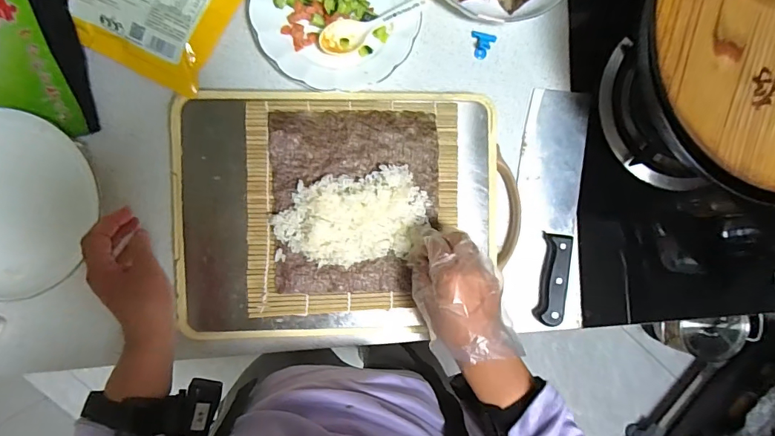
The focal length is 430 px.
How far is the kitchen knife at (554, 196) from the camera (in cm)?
53.0
